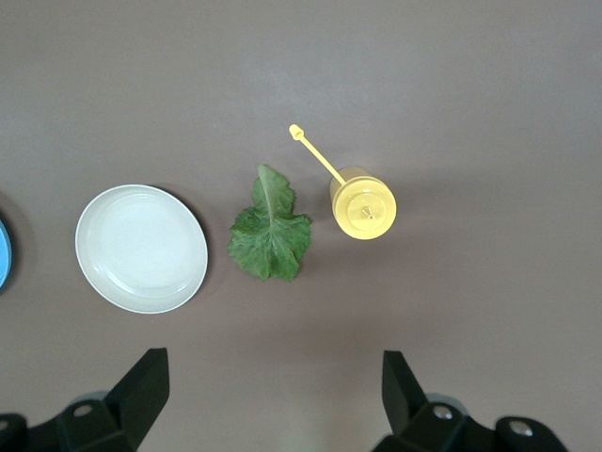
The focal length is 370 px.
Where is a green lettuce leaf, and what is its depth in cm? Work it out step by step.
Location: (268, 244)
Endpoints: (253, 274), (291, 188)
Apparent size = sqrt((291 - 253)^2 + (274 - 188)^2) = 94 px
Real size ≈ 14.2 cm
Depth = focal length * real size / apparent size = 370 * 14.2 / 94 = 55.9 cm
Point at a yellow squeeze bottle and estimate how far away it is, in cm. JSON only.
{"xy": [364, 207], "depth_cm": 35.5}
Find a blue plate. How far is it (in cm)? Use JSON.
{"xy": [5, 242], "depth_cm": 54.3}
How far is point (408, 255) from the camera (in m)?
0.542
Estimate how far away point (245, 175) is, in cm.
52.7
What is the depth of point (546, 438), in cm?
9.3
